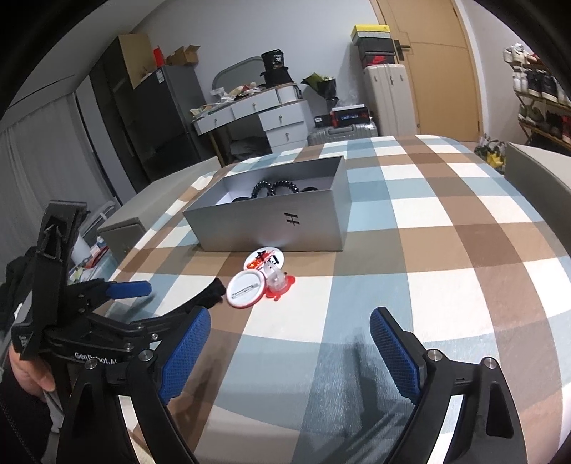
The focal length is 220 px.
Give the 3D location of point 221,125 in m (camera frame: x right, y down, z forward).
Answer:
(-0.592, -1.027, 1.577)

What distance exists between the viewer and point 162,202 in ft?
1.552

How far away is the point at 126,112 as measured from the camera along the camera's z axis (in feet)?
5.133

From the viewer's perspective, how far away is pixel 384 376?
0.355 ft

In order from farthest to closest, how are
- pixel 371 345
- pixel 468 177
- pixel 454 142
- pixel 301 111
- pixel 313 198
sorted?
pixel 301 111
pixel 454 142
pixel 468 177
pixel 313 198
pixel 371 345

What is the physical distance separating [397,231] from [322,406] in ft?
0.569

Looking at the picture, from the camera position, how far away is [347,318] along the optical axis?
0.149m

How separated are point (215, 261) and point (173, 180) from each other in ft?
1.615

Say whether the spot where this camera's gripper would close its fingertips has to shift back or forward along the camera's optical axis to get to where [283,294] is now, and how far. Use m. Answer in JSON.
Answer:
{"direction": "forward", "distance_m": 0.055}

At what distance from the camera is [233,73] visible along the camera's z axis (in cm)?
155.1

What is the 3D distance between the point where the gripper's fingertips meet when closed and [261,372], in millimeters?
53

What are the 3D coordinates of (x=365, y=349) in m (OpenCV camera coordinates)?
(0.048, 0.066, 0.126)

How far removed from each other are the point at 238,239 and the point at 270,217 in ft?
0.182

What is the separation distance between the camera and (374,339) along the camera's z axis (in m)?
0.102

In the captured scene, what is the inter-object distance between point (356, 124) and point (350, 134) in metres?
0.081

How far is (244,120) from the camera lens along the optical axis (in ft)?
6.193

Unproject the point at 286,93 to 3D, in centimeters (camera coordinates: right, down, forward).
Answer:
(-3.6, -116.2, 135.7)

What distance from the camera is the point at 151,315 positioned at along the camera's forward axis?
20.8 cm

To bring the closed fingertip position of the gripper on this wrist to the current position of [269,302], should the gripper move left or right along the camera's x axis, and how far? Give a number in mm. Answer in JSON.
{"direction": "left", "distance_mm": 20}

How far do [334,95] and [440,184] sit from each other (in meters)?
1.729

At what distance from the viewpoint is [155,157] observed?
6.189 ft

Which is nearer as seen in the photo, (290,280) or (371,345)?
(371,345)

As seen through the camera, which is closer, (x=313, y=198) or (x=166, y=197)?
(x=313, y=198)

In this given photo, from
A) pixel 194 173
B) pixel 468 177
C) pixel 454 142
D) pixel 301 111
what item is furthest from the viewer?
pixel 301 111

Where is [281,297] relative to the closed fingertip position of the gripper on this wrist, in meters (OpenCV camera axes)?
(-0.009, 0.005, 0.054)

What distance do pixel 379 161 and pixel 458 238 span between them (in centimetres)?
24.3

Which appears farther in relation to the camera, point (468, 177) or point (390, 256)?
point (468, 177)
